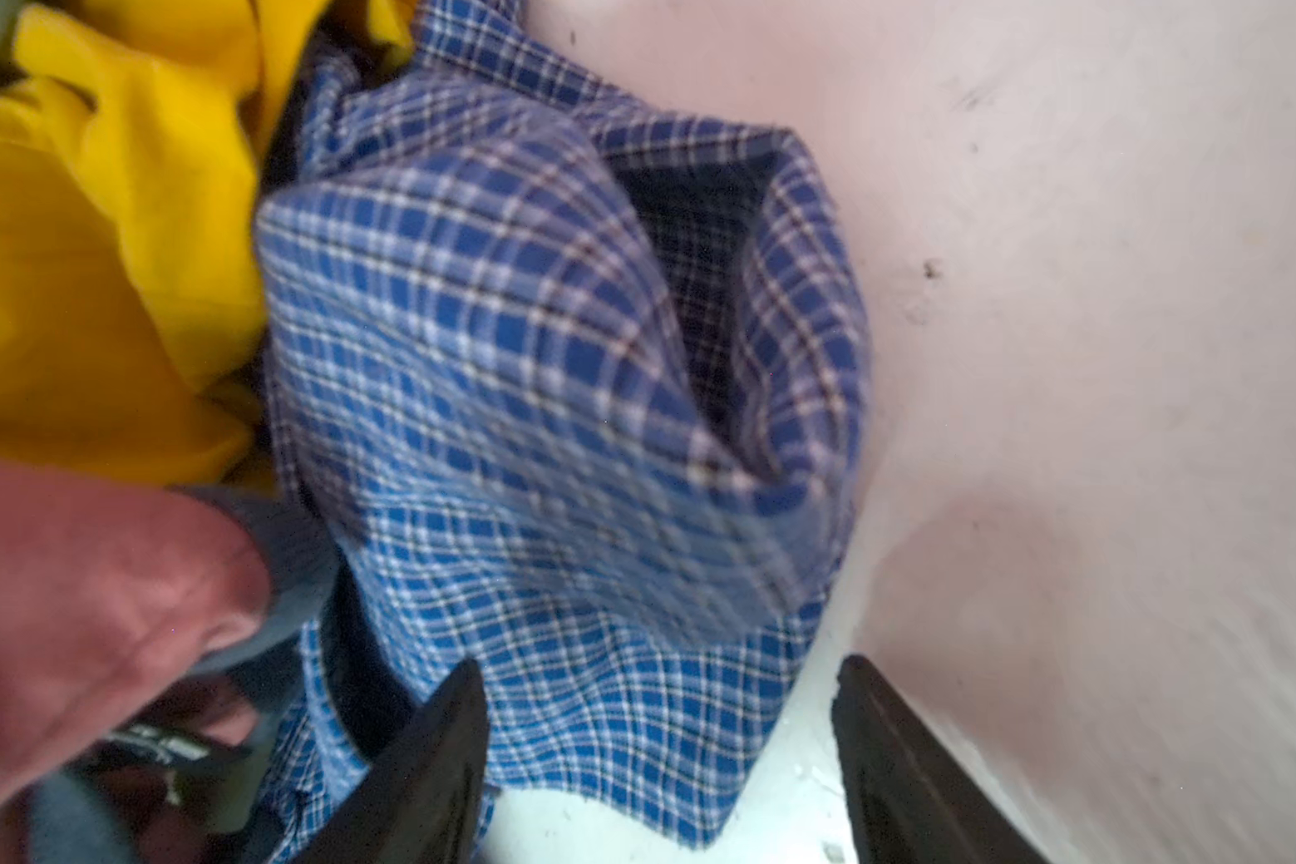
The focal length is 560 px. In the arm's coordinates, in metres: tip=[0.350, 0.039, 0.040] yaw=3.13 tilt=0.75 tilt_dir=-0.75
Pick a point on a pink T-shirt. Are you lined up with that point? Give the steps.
Pink T-shirt: pixel (16, 606)
Spot straight below the gripper: (674, 666)
Error right in the image: about -0.051 m
Error up in the image: about 0.022 m
Image right, in the arm's axes = (cos(yaw), sin(yaw)) = (cos(3.13), sin(3.13)) = (-1.000, 0.012)
Image up, in the arm's axes = (-sin(yaw), cos(yaw)) = (-0.012, -1.000)
Move = error right * image right + error up * image up = -0.051 * (-1.000, 0.012) + 0.022 * (-0.012, -1.000) = (0.051, -0.023) m
Target = tip + move = (0.350, 0.039) + (0.051, -0.023) = (0.401, 0.016) m
Length of the move = sqrt(0.051^2 + (-0.023)^2) = 0.056 m
Lined up (within 0.02 m)? 0.056 >= 0.02, so no
